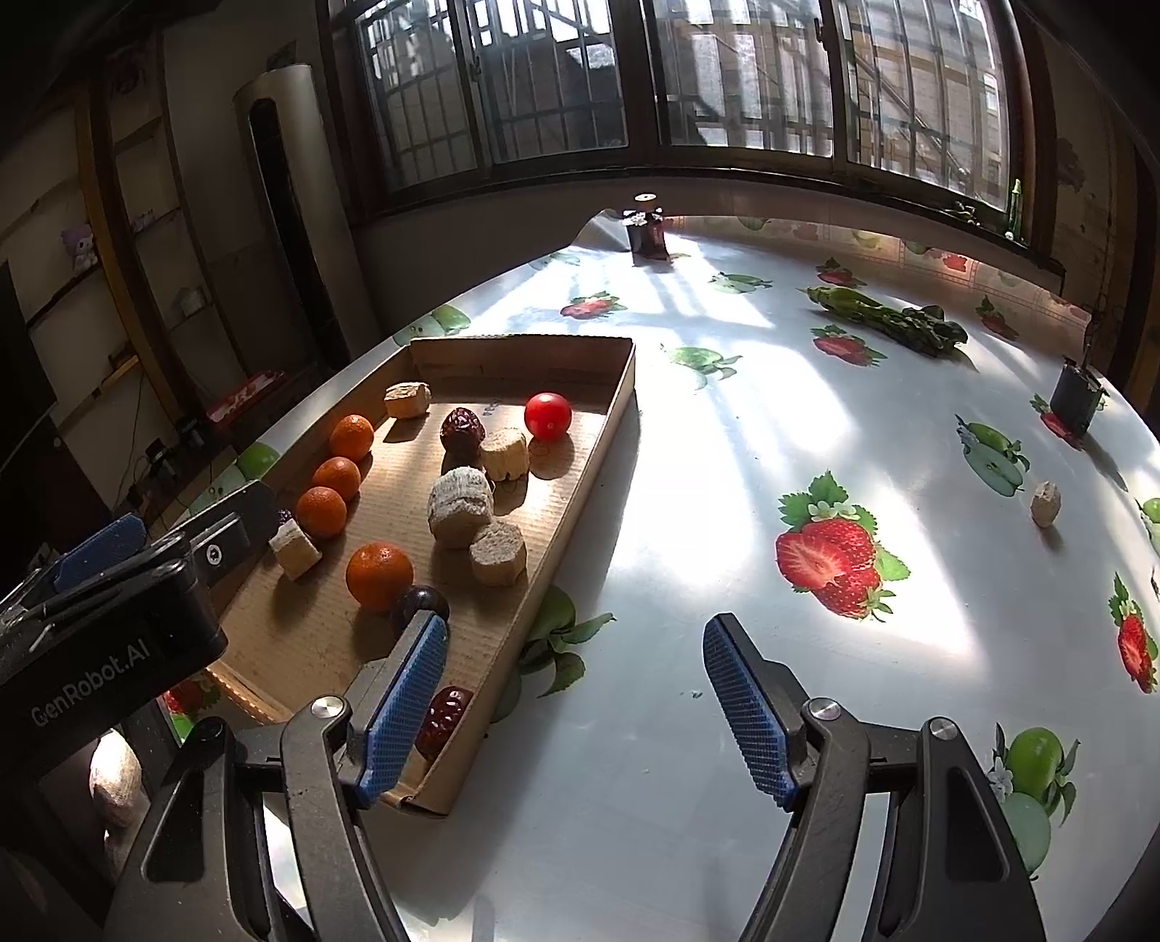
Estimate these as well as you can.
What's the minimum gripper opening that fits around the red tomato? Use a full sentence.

From the image, the width of the red tomato is estimated at 29 millimetres.

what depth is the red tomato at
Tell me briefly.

The red tomato is at a depth of 263 millimetres.

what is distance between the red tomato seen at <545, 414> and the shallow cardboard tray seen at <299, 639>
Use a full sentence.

The distance from the red tomato seen at <545, 414> to the shallow cardboard tray seen at <299, 639> is 190 millimetres.

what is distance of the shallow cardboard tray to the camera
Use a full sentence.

The distance from the camera to the shallow cardboard tray is 191 millimetres.

